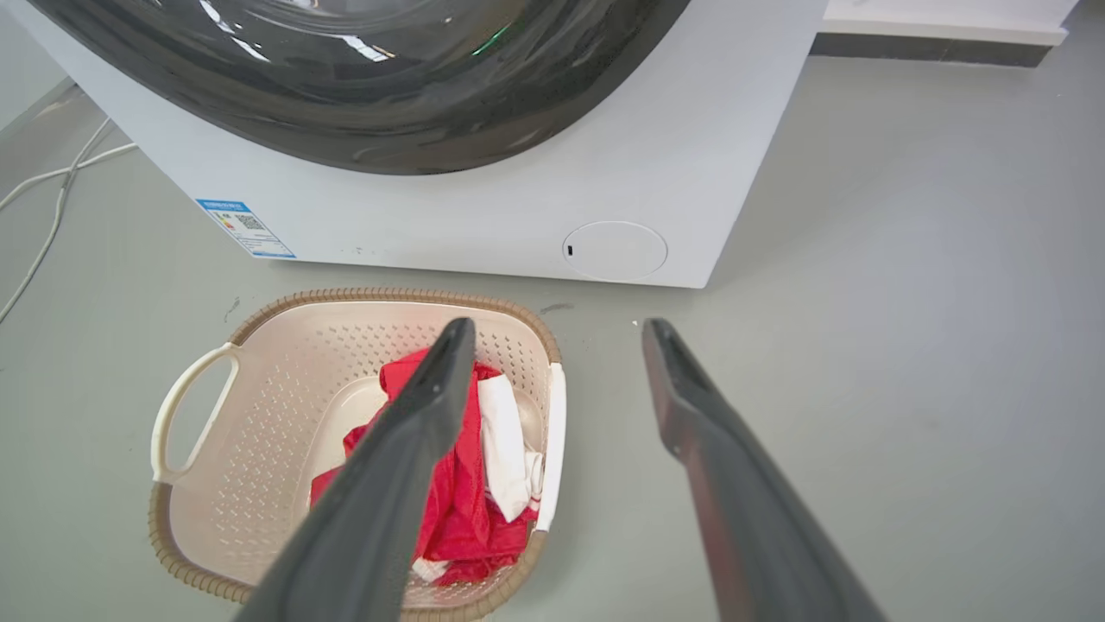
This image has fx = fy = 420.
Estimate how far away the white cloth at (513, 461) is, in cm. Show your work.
True span ~ 12.6 cm
Edges: (502, 375), (520, 512)
Span in pixels = sqrt((520 - 502)**2 + (512 - 375)**2) = 138 px
Distance from the camera = focal length * true span / span in pixels = 420 * 12.6 / 138 = 38.3 cm
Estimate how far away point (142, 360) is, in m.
0.553
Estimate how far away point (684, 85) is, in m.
0.298
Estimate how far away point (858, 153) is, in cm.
64.8
